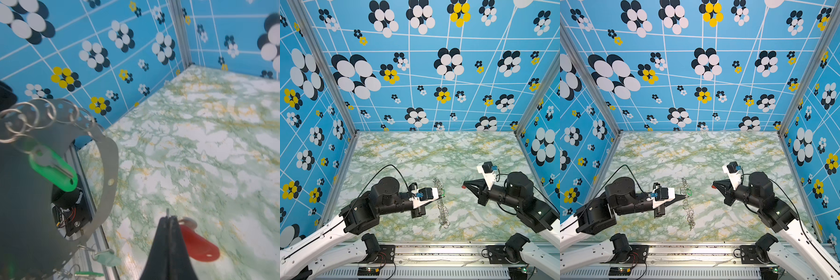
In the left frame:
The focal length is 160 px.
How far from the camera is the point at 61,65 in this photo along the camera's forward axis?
654 millimetres

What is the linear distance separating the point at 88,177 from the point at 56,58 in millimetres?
430

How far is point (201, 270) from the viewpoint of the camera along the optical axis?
278 mm

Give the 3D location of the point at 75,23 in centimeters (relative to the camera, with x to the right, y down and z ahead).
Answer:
(-23.0, -40.0, 61.5)

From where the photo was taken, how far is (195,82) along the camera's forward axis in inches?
27.02

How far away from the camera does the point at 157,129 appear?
0.589m

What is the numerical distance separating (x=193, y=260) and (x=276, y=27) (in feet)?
2.156

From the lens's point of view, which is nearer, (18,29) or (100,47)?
(18,29)

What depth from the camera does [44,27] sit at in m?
0.589

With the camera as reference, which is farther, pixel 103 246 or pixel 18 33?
pixel 18 33

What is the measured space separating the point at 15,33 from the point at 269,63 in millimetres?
865

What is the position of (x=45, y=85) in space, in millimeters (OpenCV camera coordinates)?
(-347, -194, 658)

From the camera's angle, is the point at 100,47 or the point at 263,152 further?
the point at 100,47

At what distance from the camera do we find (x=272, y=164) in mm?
322

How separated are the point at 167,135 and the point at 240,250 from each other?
356mm

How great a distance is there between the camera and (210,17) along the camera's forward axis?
60.7 centimetres

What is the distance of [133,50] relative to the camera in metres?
0.736

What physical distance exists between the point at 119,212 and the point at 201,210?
0.217 metres

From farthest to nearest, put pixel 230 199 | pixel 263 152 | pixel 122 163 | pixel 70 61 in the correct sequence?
pixel 70 61 > pixel 122 163 > pixel 263 152 > pixel 230 199

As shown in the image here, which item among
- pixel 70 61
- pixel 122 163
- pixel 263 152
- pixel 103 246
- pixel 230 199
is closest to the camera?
pixel 230 199

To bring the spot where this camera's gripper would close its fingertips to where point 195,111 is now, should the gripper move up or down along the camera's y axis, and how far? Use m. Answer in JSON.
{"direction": "up", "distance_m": 0.147}

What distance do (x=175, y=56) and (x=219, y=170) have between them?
688mm

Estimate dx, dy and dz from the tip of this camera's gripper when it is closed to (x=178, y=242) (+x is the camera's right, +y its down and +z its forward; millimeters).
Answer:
(2, -4, -24)

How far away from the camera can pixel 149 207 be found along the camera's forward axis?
404mm

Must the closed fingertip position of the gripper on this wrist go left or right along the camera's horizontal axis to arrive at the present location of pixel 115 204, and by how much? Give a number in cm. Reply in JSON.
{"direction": "left", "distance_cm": 7.9}

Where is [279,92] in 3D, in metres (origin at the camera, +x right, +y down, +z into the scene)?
(0.452, -0.144, 0.438)

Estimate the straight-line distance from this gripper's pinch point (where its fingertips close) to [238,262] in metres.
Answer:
0.275
